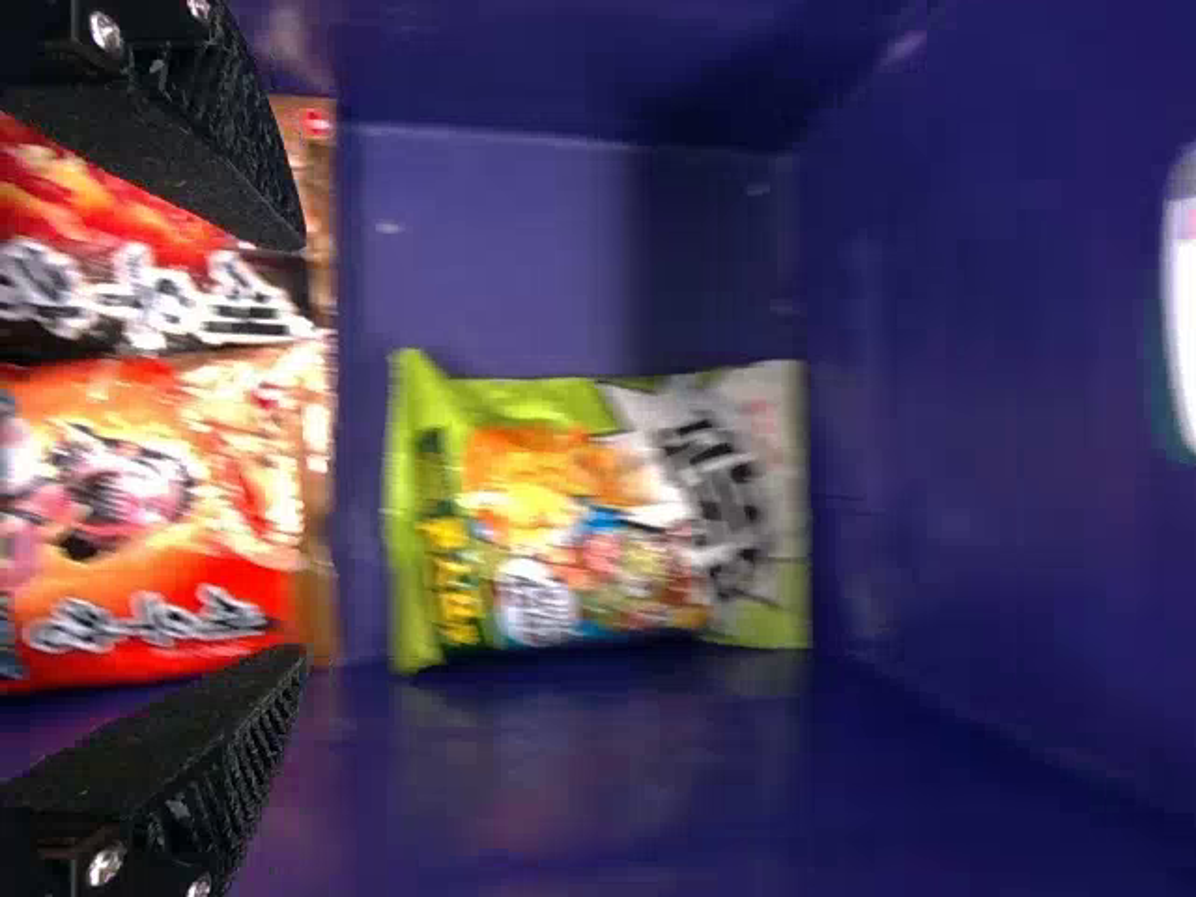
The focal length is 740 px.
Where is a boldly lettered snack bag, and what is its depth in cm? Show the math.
Position in the image: (563, 512)
Edges: (383, 511), (804, 503)
Apparent size = sqrt((804 - 383)^2 + (511 - 503)^2) = 421 px
True size ≈ 23.1 cm
Depth = focal length * true size / apparent size = 740 * 23.1 / 421 = 40.6 cm
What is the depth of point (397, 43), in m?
0.348
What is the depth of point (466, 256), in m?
0.418
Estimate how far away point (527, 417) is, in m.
0.397
